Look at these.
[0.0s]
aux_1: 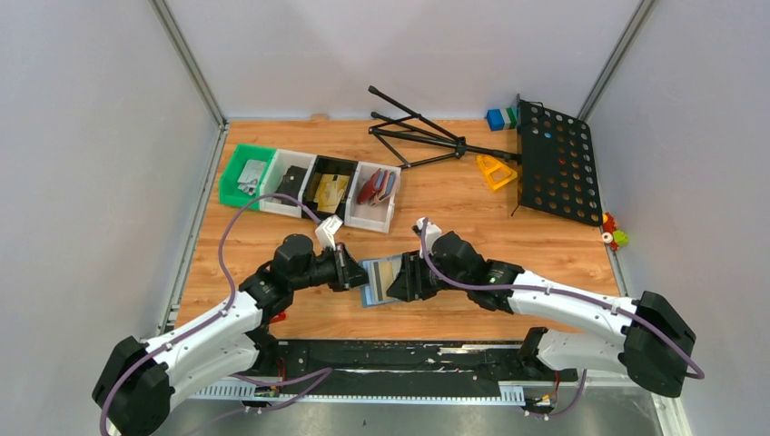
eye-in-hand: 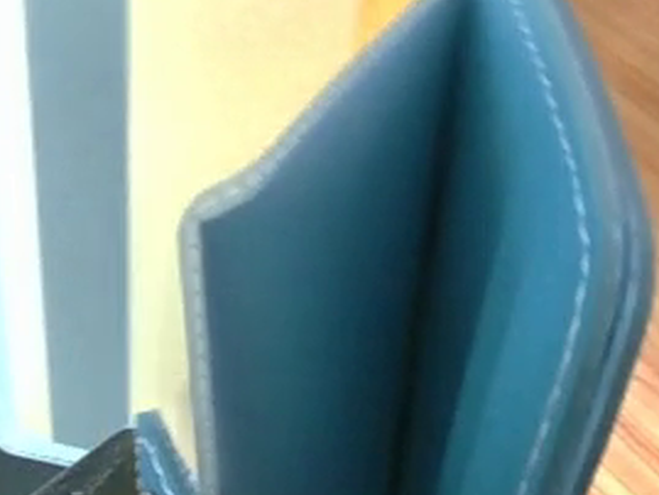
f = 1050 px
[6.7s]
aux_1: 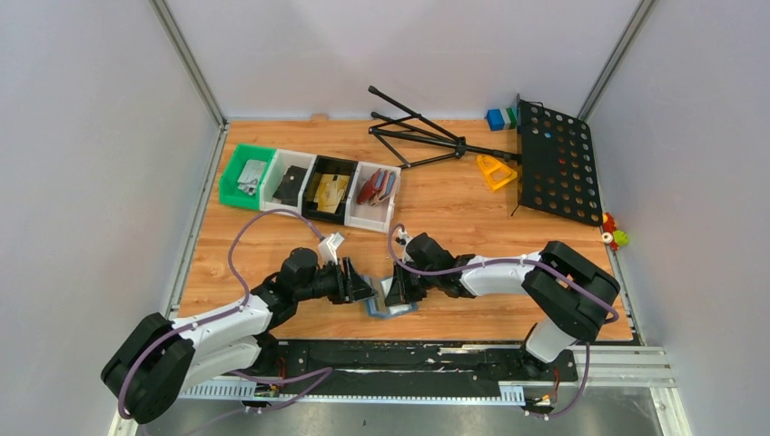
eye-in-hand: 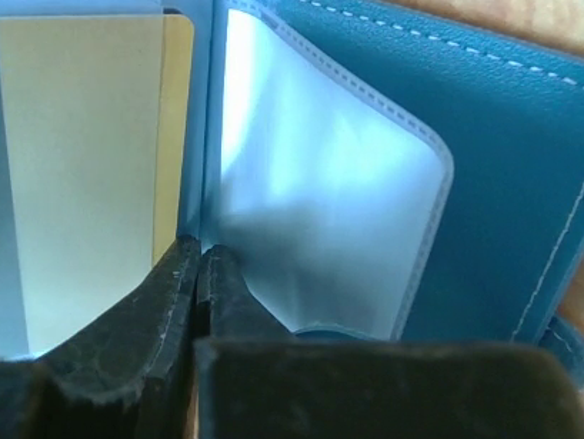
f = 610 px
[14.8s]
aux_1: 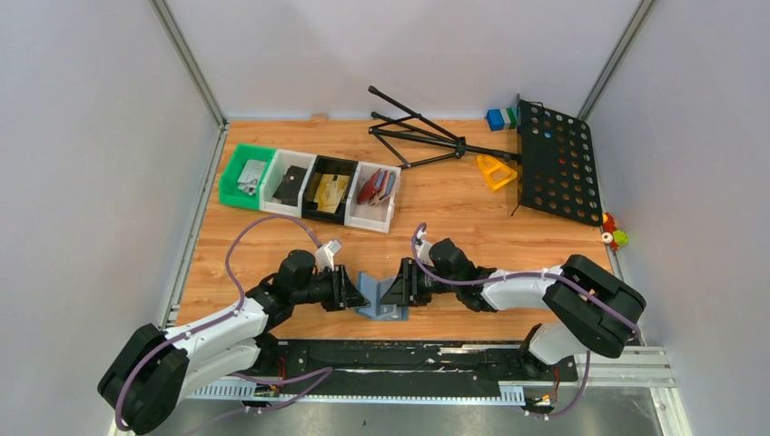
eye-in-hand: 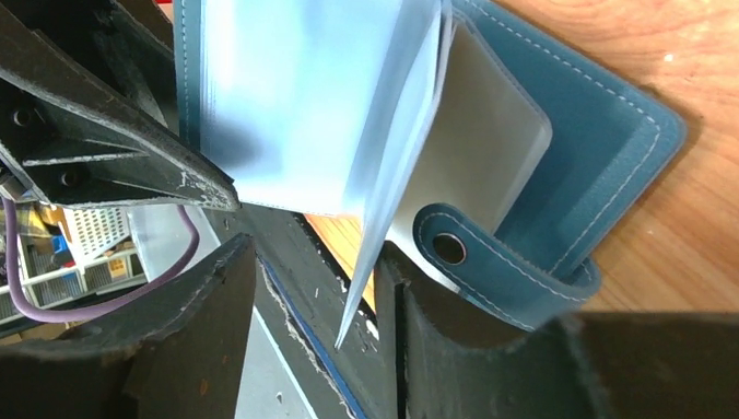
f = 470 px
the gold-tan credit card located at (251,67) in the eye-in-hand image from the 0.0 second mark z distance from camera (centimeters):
13.1
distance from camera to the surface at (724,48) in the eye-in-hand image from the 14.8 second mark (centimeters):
9.2
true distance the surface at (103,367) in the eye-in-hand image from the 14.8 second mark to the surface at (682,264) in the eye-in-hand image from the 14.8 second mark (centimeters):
11.5
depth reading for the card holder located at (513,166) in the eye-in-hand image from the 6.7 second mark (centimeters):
9.8
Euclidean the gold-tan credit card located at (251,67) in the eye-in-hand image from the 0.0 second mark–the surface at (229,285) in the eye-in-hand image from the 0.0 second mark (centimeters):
5.0
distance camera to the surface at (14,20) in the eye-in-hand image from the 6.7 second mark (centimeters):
9.7
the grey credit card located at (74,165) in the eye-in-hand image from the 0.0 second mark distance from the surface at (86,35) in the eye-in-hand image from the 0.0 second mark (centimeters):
1.8
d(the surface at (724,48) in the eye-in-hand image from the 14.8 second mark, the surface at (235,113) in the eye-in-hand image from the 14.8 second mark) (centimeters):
12.7
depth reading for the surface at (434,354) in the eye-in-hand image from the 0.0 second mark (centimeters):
10.3
